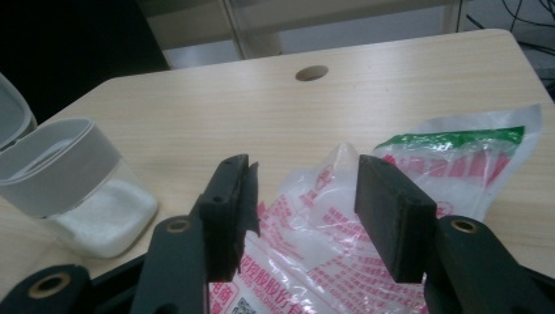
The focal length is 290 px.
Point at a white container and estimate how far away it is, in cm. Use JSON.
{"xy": [70, 183], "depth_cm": 20.3}
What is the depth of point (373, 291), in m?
0.141
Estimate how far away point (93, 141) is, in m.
0.216
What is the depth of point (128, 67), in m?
1.205
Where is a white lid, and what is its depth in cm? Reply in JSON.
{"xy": [58, 162], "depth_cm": 19.5}
